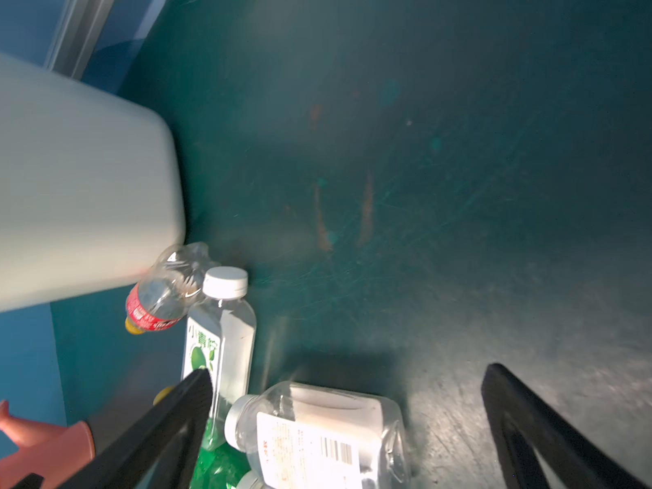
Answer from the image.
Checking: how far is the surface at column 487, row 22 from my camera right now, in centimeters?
15.7 cm
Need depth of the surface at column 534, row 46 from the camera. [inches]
5.7 in
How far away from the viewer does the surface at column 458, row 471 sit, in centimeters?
18.6 cm
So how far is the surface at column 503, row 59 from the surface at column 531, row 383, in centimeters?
18.1 cm
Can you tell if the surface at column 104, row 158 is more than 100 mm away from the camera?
yes
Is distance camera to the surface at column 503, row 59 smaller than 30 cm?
yes
